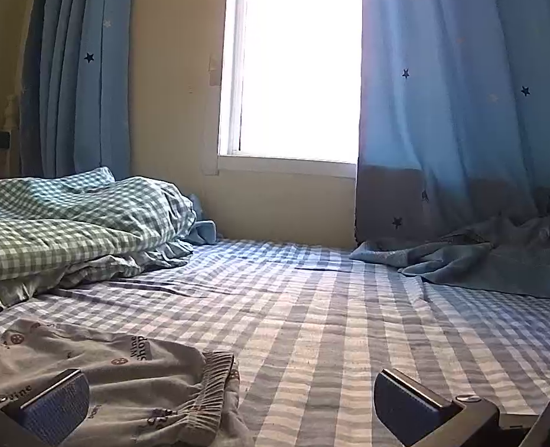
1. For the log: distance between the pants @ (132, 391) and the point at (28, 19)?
about 1.74 m
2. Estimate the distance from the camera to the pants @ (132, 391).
about 0.34 m
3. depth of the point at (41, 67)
about 1.40 m
